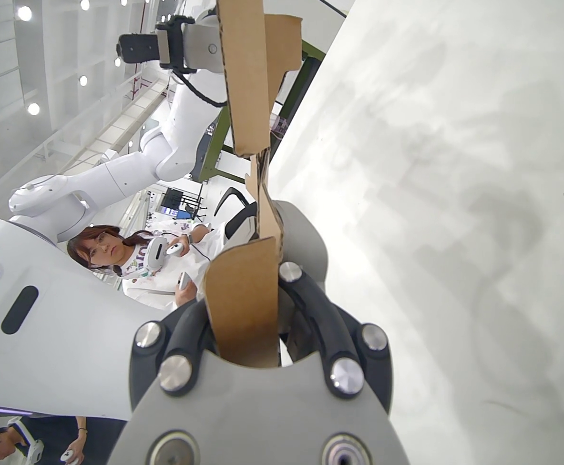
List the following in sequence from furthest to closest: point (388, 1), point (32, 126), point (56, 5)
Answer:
point (32, 126) → point (56, 5) → point (388, 1)

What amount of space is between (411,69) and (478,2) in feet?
0.287

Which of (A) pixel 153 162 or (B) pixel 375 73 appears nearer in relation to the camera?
(B) pixel 375 73

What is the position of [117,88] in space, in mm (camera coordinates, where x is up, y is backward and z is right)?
(3320, -4649, -3790)

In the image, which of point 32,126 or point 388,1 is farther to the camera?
point 32,126

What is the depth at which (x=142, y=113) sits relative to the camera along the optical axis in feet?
16.632

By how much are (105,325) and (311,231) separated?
0.449 meters

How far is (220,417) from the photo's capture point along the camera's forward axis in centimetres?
5.3

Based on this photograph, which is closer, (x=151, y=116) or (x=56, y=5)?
(x=56, y=5)

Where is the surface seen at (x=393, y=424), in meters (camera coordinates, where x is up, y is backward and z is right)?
(-0.173, -0.207, 0.100)

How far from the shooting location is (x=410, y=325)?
0.212 m

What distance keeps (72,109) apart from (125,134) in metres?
1.092

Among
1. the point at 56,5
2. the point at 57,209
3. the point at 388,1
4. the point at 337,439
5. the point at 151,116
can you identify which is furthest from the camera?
the point at 151,116

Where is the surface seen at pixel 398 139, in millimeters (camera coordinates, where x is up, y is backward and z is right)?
(113, -264, 141)

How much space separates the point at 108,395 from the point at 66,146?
575.4 cm

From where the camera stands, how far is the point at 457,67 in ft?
0.676

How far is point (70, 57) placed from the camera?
131.96 inches

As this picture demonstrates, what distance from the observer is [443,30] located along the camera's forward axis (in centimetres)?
22.3

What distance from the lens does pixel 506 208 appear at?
6.27 inches

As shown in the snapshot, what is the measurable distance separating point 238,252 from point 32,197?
58.0 cm

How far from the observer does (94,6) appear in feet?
10.760

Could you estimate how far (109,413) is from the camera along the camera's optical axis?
1.259 feet

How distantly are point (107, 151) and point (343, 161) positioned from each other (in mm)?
5792
